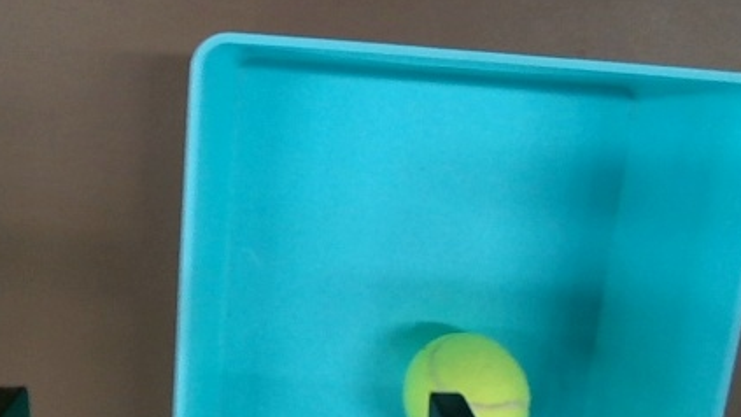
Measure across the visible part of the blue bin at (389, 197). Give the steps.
True size ≈ 24.2 cm
Edges: (179, 304), (738, 338)
Size in the image = sqrt((738 - 179)^2 + (338 - 304)^2) = 560 px
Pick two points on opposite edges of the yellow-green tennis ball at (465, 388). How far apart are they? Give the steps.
True size ≈ 6.4 cm
Edges: (405, 377), (529, 401)
Size in the image = sqrt((529 - 405)^2 + (401 - 377)^2) = 126 px
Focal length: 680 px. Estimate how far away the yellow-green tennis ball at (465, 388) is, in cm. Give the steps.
Distance = focal length * true size / size in the image = 680 * 6.4 / 126 = 34.5 cm
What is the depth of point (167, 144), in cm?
38.1
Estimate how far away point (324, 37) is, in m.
0.37
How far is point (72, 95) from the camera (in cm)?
37.7
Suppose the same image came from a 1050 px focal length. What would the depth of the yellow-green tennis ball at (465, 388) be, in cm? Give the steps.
Distance = focal length * true size / size in the image = 1050 * 6.4 / 126 = 53.3 cm
